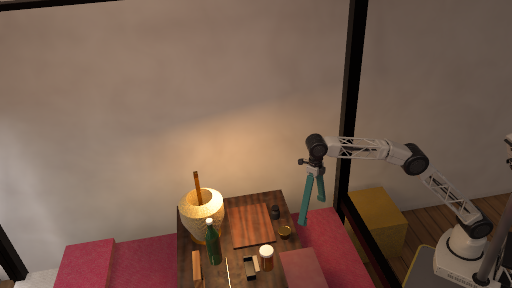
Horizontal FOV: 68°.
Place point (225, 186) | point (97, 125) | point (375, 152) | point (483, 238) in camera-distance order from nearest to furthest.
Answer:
1. point (375, 152)
2. point (483, 238)
3. point (97, 125)
4. point (225, 186)

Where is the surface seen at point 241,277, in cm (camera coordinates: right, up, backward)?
(-7.9, -72.9, -206.5)

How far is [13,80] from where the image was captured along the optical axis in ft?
7.38

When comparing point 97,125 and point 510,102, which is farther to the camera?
point 510,102

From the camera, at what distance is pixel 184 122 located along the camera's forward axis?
2.60 metres

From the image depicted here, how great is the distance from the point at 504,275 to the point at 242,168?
1860 millimetres

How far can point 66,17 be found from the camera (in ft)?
6.94

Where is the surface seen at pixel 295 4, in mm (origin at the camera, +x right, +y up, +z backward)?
(241, 849, -2304)

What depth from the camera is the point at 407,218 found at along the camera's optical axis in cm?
342.4

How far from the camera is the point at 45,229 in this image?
9.455 ft

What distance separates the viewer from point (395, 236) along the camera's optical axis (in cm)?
293.4

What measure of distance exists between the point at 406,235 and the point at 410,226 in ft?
0.40

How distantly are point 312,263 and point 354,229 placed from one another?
447 mm

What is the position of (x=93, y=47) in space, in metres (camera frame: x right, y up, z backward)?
(-0.957, 0.568, -2.228)

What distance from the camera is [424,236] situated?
3.24m

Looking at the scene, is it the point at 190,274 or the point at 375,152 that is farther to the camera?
the point at 190,274

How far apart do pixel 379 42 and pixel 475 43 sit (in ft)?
2.42

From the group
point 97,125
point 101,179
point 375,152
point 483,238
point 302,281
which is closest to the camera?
point 375,152

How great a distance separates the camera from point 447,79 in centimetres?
279.9

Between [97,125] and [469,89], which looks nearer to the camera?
[97,125]

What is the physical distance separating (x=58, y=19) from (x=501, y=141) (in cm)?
346.8

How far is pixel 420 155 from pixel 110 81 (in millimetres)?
1833

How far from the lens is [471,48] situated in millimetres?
2693
